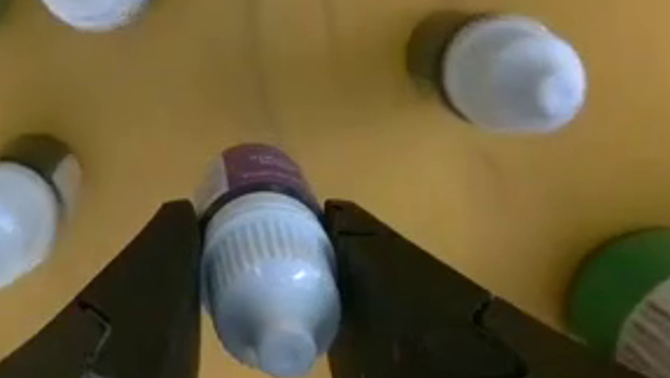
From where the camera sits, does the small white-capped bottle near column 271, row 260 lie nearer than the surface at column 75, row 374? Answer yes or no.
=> no
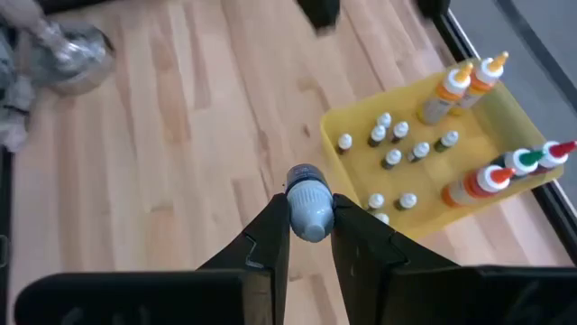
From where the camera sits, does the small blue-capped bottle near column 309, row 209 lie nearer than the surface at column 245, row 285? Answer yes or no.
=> no
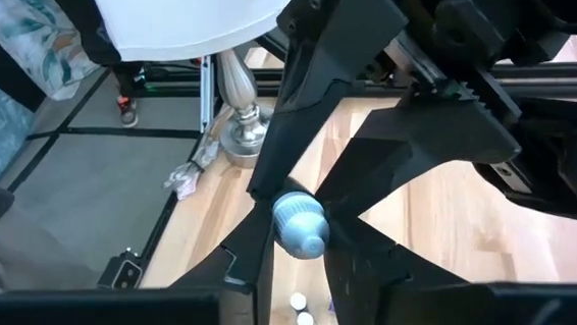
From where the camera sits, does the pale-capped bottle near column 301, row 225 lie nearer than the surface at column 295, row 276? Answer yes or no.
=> yes
